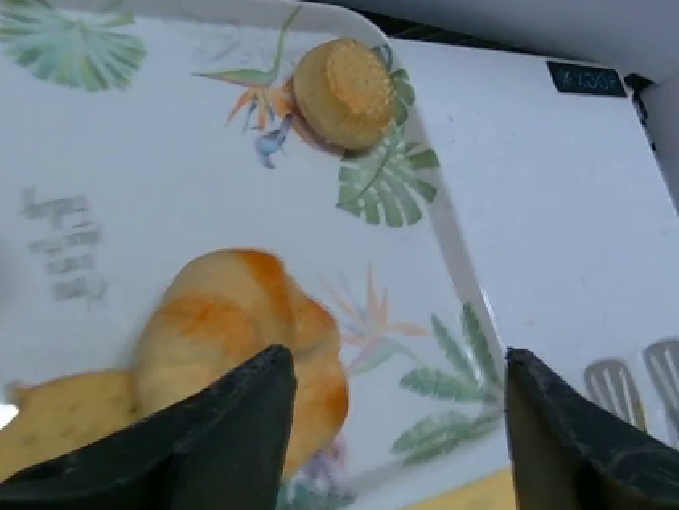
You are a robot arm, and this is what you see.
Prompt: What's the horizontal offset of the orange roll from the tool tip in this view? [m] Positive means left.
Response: 0.072

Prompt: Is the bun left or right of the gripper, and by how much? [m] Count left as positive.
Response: 0.041

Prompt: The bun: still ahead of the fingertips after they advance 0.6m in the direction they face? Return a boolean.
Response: False

